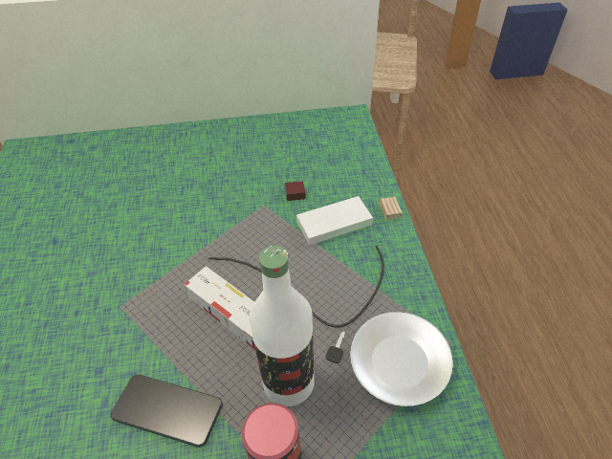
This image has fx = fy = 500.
the plate near [402, 359] depth from viewpoint	75.7 cm
farther from viewpoint the box near [334, 220] vs the spot at [292, 82]	the spot at [292, 82]
est. distance the plate near [402, 359] to the block near [390, 207]	31.0 cm
distant one of the spot at [438, 208], the block near [390, 207]	the spot at [438, 208]
the spot at [202, 306] depth	82.6 cm
camera-to-spot at [83, 280] distance	87.9 cm
